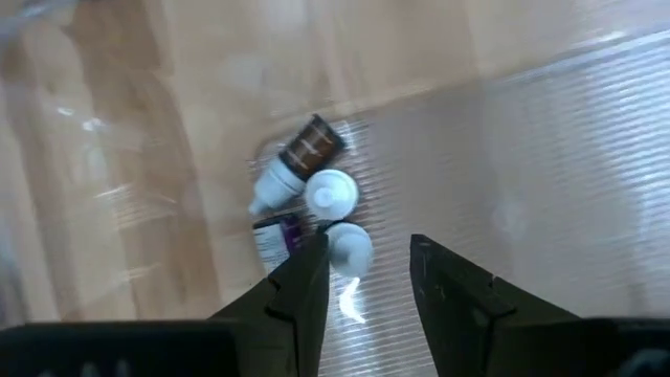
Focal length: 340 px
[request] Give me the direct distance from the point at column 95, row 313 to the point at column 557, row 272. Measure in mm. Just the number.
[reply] 217
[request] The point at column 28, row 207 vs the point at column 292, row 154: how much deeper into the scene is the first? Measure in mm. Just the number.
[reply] 28
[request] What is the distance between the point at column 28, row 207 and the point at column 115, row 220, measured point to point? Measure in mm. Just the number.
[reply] 46
